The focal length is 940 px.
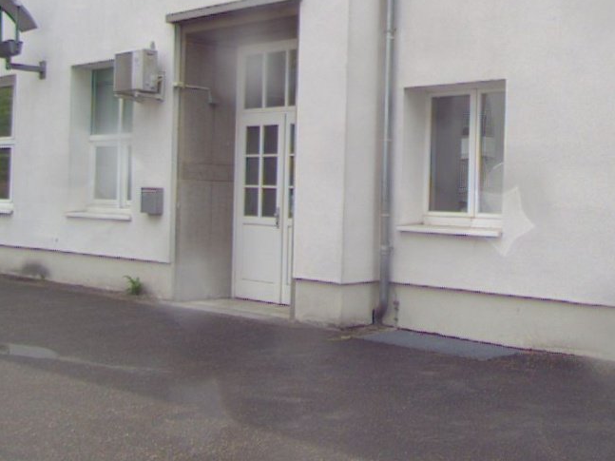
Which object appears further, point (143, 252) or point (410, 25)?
point (143, 252)

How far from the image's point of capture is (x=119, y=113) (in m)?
13.6

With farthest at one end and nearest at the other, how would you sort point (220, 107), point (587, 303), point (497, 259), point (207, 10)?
1. point (220, 107)
2. point (207, 10)
3. point (497, 259)
4. point (587, 303)

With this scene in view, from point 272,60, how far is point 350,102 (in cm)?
370

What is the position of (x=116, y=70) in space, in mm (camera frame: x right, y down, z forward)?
(-2429, -1975, 12197)

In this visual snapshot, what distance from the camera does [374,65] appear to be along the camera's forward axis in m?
10.1

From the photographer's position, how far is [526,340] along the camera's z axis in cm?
882

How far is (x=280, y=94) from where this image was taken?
11.8m

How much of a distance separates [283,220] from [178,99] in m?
2.06

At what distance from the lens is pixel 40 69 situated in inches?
572

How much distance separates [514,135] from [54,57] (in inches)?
320

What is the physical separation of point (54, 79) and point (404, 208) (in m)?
6.68

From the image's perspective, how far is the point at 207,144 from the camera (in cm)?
1235

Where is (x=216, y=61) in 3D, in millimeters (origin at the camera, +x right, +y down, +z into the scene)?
(-1174, -2128, 12325)

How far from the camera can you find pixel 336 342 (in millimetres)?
10056

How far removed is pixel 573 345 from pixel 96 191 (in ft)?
27.7

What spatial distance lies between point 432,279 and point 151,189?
14.1 ft

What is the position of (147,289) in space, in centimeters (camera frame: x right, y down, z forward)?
(-207, 73, 1258)

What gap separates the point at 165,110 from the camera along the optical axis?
478 inches

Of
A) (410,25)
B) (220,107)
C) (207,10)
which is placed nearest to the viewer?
(410,25)

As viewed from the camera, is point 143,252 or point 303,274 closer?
point 303,274

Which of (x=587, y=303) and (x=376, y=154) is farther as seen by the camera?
(x=376, y=154)

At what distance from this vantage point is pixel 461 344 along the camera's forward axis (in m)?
9.16
